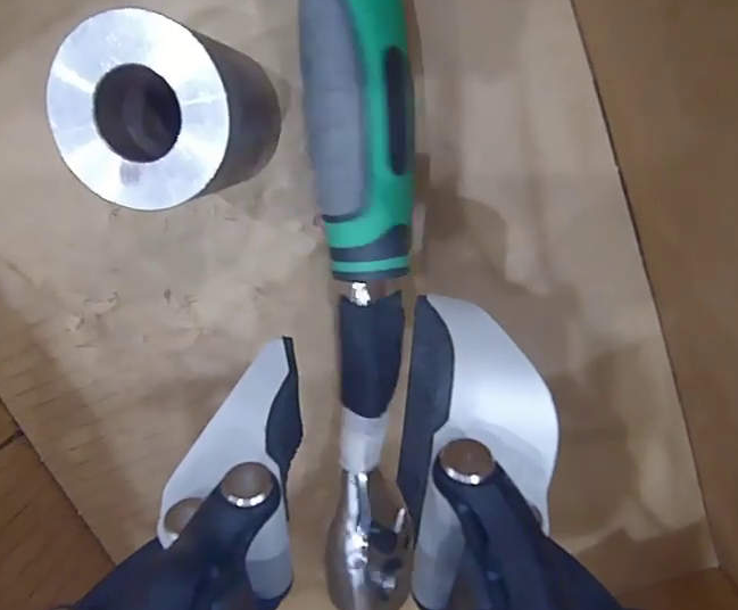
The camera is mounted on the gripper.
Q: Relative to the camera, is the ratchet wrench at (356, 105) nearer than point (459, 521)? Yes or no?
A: no
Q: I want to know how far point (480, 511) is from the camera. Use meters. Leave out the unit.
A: 0.079
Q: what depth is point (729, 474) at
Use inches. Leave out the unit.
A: 6.1
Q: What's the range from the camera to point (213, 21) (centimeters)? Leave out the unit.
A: 15.6
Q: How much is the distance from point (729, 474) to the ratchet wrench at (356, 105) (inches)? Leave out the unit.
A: 5.8
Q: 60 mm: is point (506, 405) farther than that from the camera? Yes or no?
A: yes
